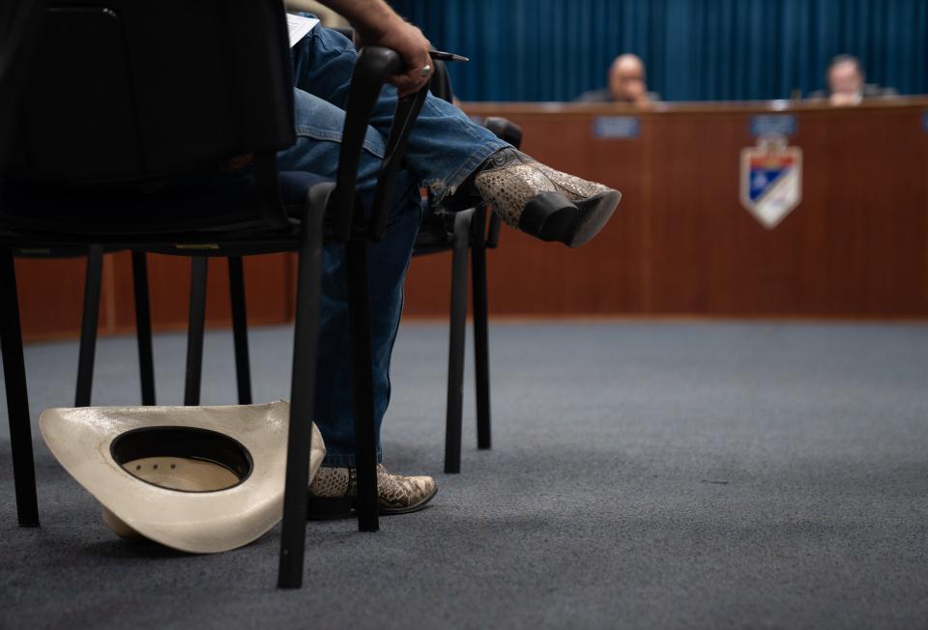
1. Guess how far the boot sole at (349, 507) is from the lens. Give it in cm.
around 236 centimeters
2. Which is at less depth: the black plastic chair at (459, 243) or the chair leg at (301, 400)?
the chair leg
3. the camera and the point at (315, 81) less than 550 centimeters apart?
yes
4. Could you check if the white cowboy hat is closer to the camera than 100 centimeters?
no
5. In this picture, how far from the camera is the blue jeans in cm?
around 233 centimeters
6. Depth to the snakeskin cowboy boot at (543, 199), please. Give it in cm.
around 220 centimeters
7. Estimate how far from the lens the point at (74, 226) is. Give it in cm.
around 205 centimeters
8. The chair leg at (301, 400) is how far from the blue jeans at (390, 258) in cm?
around 41 centimeters
